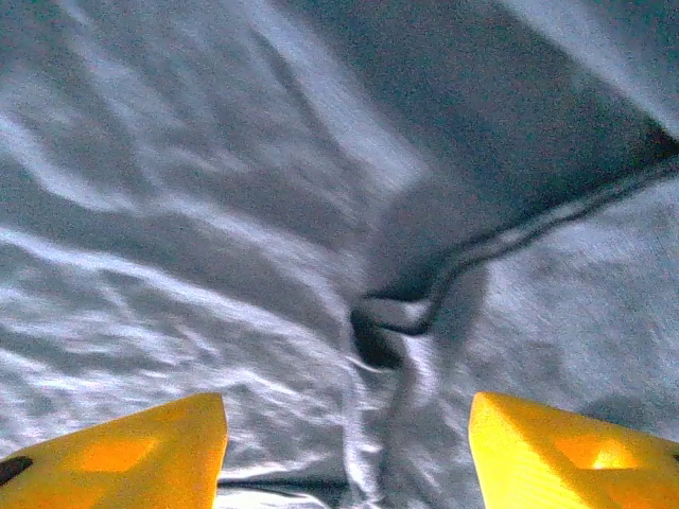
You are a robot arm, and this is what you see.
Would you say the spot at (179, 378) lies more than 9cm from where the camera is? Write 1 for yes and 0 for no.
1
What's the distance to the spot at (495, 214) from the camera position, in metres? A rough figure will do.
0.13m
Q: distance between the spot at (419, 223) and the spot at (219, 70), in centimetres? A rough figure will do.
8cm
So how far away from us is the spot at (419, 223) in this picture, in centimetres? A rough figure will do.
14cm
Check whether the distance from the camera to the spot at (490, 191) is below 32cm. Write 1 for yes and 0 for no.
1
